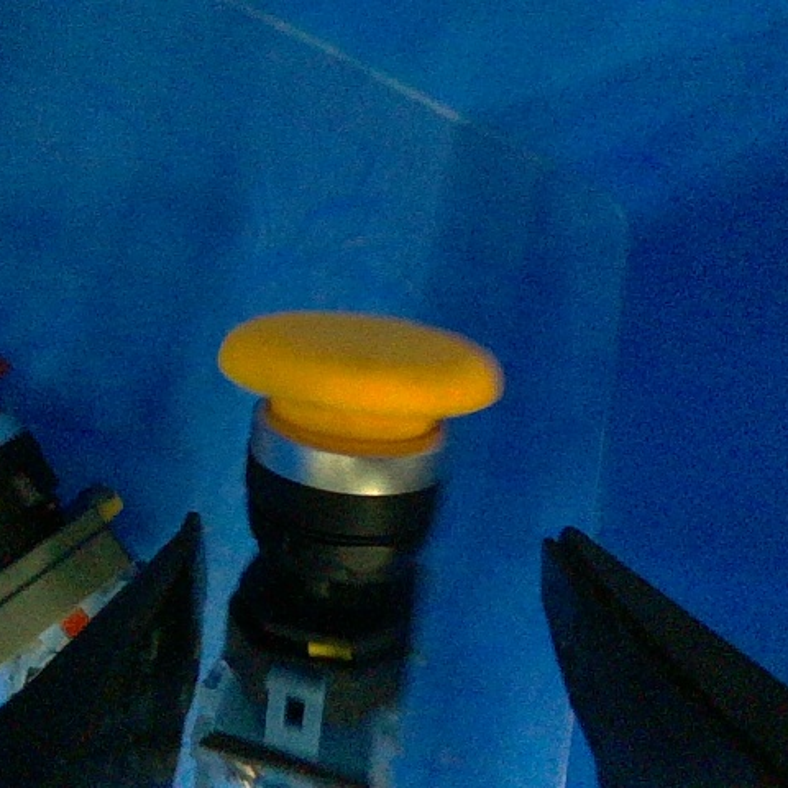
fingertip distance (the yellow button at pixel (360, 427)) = 2.1cm
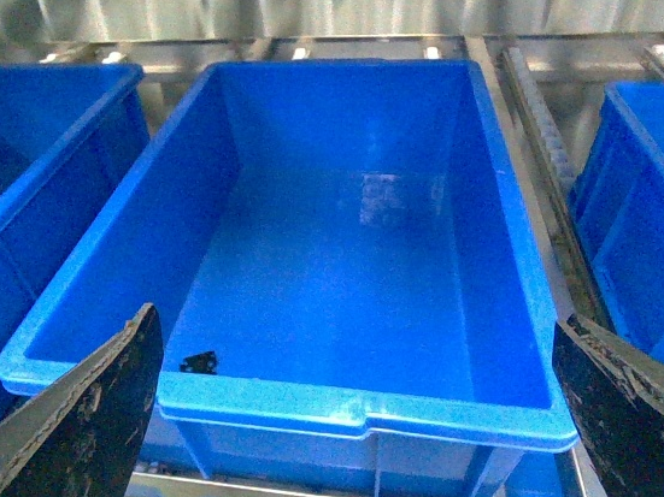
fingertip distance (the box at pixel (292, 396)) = 18.6cm
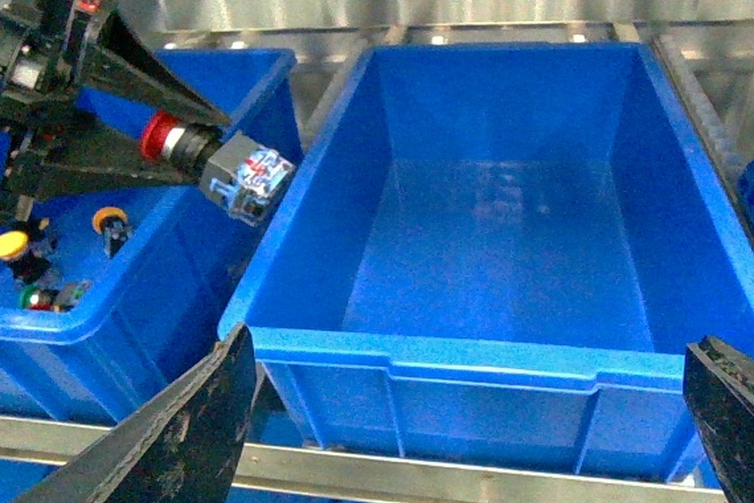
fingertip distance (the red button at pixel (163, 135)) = 24.2cm
